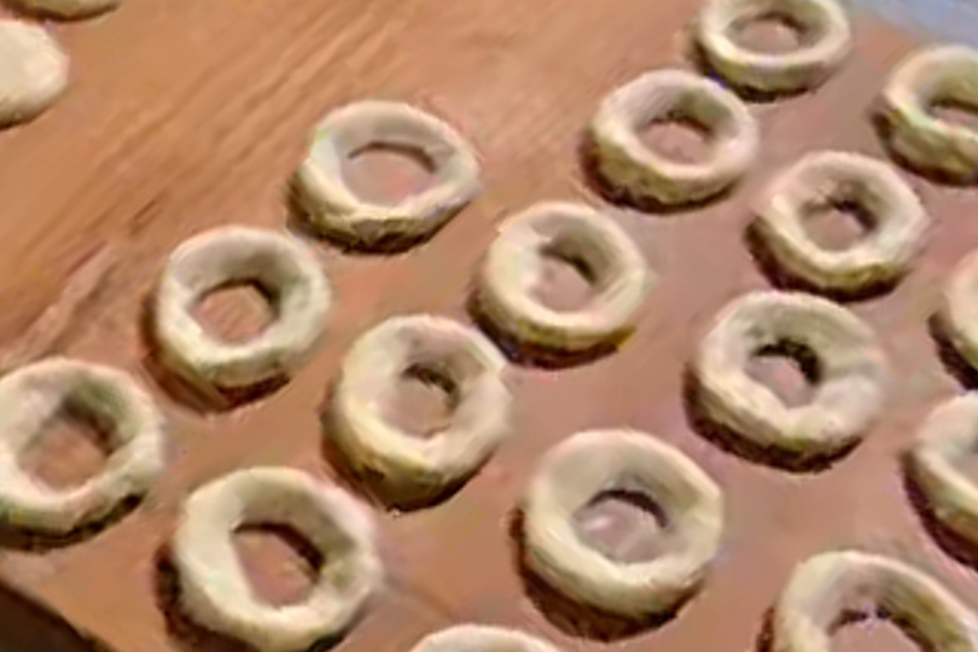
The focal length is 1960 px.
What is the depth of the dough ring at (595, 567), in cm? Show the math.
Opposite edges: (518, 525), (724, 525)
Real size ≈ 6.7 cm
Size in pixels = 724 - 518 = 206 px
Distance from the camera = focal length · real size / size in pixels = 1960 · 6.7 / 206 = 63.7 cm
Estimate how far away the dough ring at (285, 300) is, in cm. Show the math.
Opposite edges: (148, 307), (331, 307)
Real size ≈ 6.7 cm
Size in pixels = 331 - 148 = 183 px
Distance from the camera = focal length · real size / size in pixels = 1960 · 6.7 / 183 = 71.8 cm
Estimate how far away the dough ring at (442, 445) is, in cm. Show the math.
Opposite edges: (421, 314), (421, 504)
Real size ≈ 6.6 cm
Size in pixels = 504 - 314 = 190 px
Distance from the camera = focal length · real size / size in pixels = 1960 · 6.6 / 190 = 68.1 cm
